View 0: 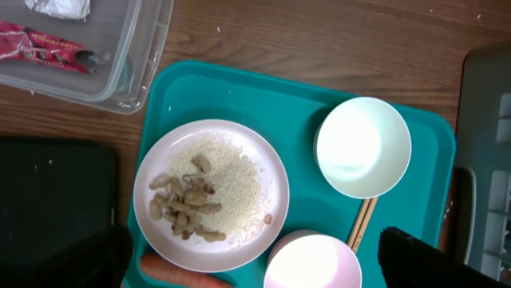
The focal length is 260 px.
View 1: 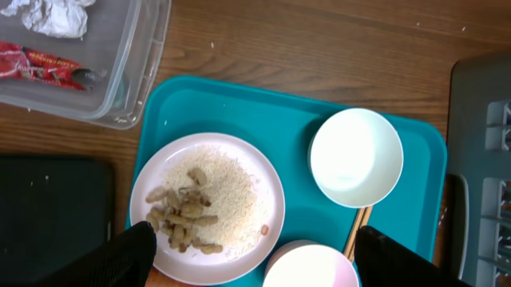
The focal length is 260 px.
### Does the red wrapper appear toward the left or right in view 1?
left

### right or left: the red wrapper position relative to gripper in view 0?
left

